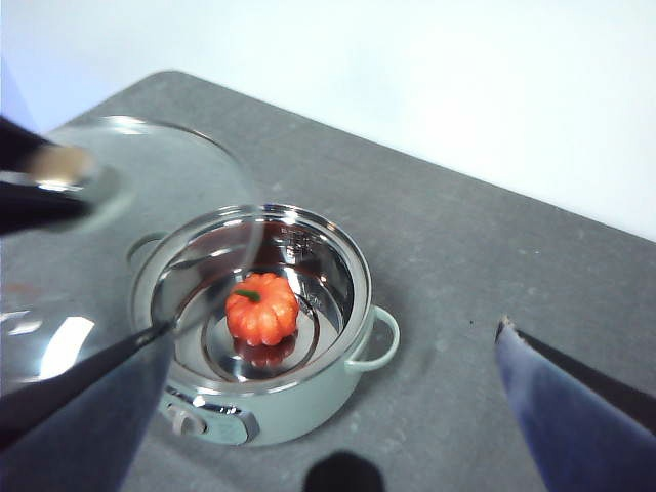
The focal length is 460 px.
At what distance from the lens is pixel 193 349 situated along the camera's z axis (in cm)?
52.3

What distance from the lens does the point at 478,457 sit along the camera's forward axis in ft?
1.621

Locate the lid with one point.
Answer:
(153, 205)

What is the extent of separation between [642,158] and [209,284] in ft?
2.017

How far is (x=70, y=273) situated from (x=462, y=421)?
0.545m

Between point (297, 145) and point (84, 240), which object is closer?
point (84, 240)

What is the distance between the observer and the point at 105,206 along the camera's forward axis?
0.987 ft

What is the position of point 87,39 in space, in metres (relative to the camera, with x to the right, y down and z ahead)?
(-0.582, -0.480, 1.086)

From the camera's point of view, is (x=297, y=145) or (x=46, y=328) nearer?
(x=46, y=328)

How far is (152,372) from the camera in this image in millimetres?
113

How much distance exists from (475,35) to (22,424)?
71.3cm

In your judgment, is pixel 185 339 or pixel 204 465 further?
pixel 185 339

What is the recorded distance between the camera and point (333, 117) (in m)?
0.890

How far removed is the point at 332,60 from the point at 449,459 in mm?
647

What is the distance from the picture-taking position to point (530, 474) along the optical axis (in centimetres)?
48.5

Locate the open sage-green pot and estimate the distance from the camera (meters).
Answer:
(308, 410), 0.438 meters

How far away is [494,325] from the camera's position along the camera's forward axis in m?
0.609

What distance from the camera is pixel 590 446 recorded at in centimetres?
9.2

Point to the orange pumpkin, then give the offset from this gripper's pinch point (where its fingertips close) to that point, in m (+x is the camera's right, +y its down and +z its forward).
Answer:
(262, 308), offset (-0.077, 0.041, 0.349)

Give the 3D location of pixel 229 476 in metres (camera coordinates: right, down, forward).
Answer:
(-0.109, 0.235, 0.471)
